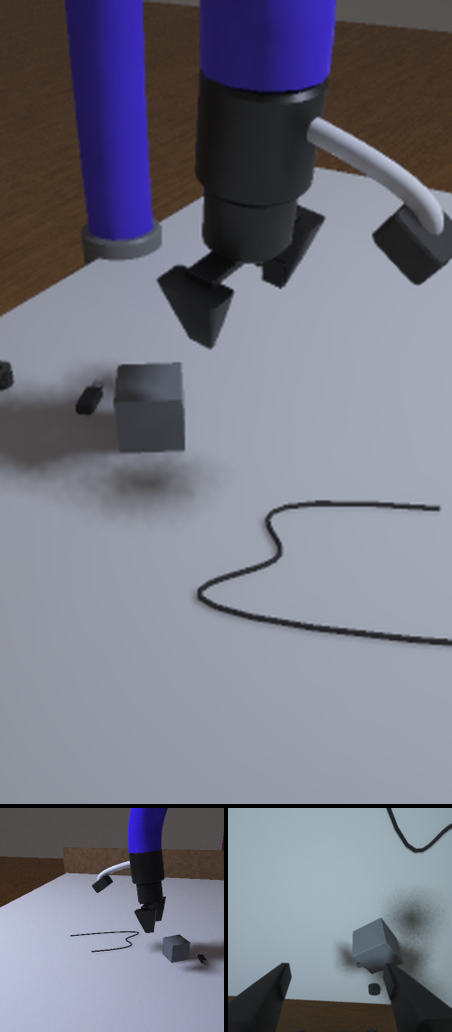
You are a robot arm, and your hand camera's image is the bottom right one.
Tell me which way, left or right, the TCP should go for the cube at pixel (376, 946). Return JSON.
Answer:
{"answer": "right"}
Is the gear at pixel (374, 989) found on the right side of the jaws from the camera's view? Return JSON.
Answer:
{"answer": true}
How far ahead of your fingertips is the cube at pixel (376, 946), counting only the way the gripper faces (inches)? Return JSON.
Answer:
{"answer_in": 2.0}
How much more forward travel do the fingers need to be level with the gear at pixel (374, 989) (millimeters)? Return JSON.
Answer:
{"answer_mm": 111}
